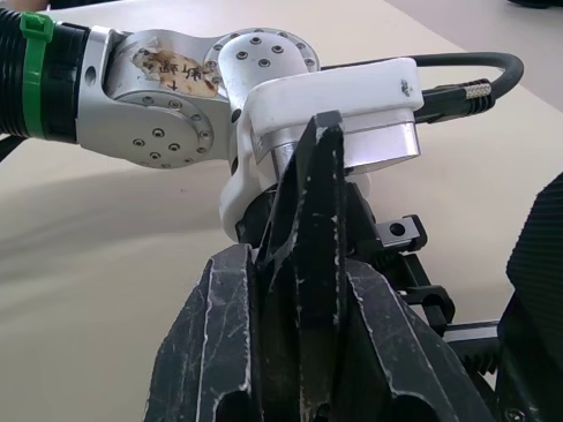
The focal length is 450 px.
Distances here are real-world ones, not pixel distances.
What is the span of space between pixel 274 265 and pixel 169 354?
0.077 feet

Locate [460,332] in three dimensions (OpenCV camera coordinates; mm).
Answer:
(49, 34, 127)

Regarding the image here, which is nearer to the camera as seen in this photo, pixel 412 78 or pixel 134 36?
pixel 412 78

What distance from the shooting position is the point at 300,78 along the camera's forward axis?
0.120 m

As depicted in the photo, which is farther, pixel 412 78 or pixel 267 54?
pixel 267 54

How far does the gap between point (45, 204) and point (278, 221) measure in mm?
235

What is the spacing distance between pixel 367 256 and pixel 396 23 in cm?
39.3

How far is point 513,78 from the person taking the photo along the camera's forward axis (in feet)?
0.484

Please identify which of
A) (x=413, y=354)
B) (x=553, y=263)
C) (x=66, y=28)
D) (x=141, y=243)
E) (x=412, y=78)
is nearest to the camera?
(x=413, y=354)

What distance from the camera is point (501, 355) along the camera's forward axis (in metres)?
0.107

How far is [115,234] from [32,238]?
0.048 metres

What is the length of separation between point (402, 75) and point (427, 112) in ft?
0.086

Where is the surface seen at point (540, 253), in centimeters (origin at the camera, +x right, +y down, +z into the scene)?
(4.8, 0.8, 8.7)

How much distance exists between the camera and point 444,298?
134 millimetres

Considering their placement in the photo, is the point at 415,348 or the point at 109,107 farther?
the point at 109,107

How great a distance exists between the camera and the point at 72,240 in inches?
9.72

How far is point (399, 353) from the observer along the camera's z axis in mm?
63

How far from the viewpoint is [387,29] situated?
1.457 feet

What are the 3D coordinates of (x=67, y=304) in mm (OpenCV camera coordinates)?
(-103, 46, 214)

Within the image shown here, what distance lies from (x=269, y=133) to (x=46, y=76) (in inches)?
4.99

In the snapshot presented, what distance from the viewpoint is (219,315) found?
67mm

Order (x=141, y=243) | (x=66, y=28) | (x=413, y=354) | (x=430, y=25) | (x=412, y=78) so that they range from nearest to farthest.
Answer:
(x=413, y=354), (x=412, y=78), (x=66, y=28), (x=141, y=243), (x=430, y=25)

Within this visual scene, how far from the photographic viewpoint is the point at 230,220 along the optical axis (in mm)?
185
